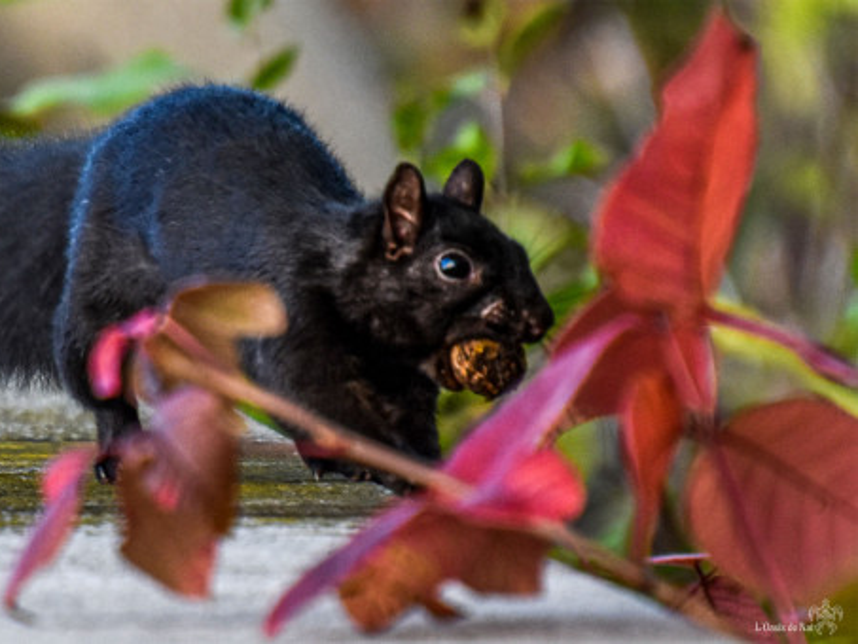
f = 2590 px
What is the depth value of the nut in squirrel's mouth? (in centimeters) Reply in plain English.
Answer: The camera sees the nut in squirrel's mouth at a depth of 98.6 cm.
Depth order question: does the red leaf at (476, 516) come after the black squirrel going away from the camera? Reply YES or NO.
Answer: NO.
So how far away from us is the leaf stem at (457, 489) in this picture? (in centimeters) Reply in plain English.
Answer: In this image, the depth of the leaf stem at (457, 489) is roughly 66.5 cm.
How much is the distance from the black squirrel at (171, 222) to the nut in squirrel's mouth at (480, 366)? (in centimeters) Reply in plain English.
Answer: The Euclidean distance from the black squirrel at (171, 222) to the nut in squirrel's mouth at (480, 366) measures 13.3 cm.
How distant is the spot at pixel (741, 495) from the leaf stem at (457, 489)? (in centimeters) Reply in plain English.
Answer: From the leaf stem at (457, 489) to the spot at pixel (741, 495) it is 7.9 cm.
